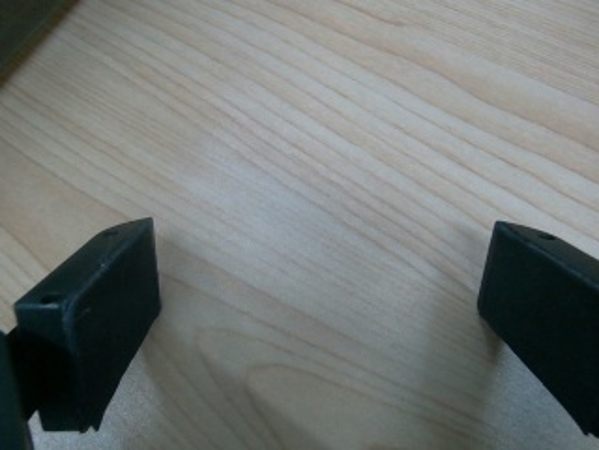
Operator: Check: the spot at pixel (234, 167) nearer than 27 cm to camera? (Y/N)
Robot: Y
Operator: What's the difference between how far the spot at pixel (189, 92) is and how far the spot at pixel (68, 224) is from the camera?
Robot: 2.4 cm
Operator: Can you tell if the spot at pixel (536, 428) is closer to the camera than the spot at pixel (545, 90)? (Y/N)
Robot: Y
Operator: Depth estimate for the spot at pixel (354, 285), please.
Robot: 10.4 cm
